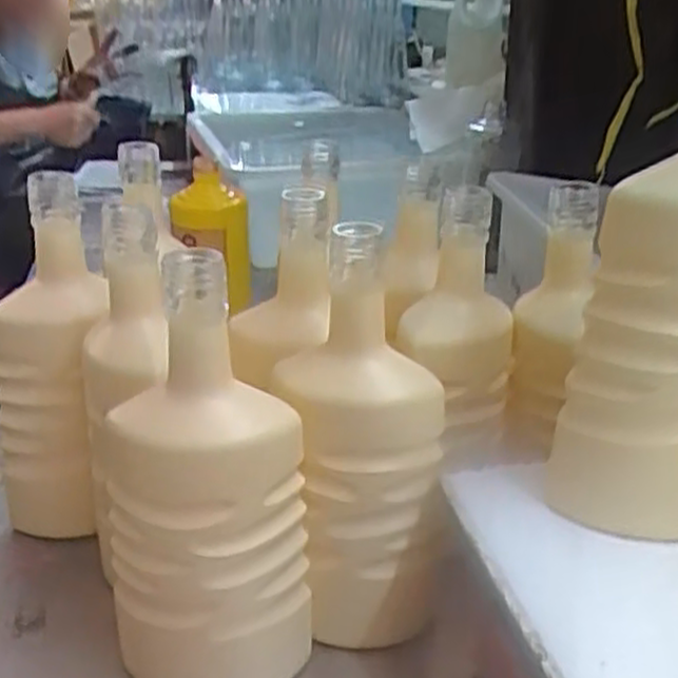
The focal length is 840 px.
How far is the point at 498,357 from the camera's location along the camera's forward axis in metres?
0.56

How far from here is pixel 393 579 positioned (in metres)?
0.50

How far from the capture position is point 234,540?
1.394 feet

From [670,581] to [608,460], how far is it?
6.5 cm

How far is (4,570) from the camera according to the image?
0.57 m

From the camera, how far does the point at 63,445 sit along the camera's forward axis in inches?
22.54

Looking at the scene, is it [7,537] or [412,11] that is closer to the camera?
[7,537]

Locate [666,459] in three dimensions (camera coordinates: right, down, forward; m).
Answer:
(0.163, 0.060, 0.415)

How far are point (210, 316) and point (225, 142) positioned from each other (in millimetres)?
958

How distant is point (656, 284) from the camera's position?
0.38m

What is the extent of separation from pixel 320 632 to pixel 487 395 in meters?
0.19

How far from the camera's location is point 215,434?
0.41 metres

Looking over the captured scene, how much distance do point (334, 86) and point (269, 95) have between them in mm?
143

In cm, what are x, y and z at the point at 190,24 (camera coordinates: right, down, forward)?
(-27.3, -57.6, 156.6)

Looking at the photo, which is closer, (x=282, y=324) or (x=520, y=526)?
(x=520, y=526)

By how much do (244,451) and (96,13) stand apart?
1324mm

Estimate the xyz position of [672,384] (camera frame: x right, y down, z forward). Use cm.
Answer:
(15.8, 2.2, 39.8)

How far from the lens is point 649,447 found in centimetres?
41.0

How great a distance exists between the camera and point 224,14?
1371mm

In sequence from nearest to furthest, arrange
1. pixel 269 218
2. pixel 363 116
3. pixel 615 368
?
pixel 615 368 → pixel 269 218 → pixel 363 116

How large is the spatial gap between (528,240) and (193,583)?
622mm

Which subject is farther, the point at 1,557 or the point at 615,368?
the point at 1,557

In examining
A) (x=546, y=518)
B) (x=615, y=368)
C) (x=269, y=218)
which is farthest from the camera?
(x=269, y=218)
